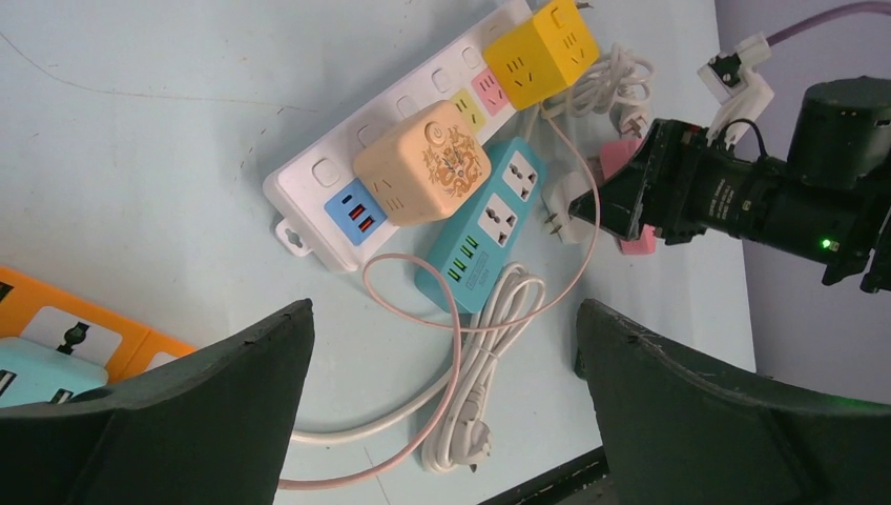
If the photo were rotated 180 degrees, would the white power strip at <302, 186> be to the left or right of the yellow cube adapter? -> right
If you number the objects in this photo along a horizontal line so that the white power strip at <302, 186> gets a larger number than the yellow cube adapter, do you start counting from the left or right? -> right
